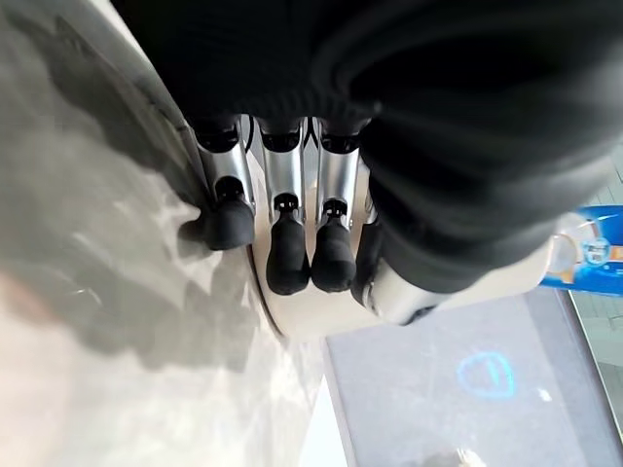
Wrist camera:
closer one? the point at (136, 101) / the point at (300, 222) the point at (136, 101)
Between the point at (477, 29) and the point at (337, 277), which is at greater depth? the point at (337, 277)
how far away is the point at (133, 345) from the camera in this shot
A rough figure will do. approximately 7 cm
What's the depth of the point at (151, 245) in this frame? A rough figure will do. approximately 8 cm
Between the point at (337, 277) and the point at (477, 29), how far is it? A rough figure will do. approximately 9 cm
I'm wondering how far the point at (133, 345) is from the point at (136, 101). A rough figure will do. approximately 7 cm
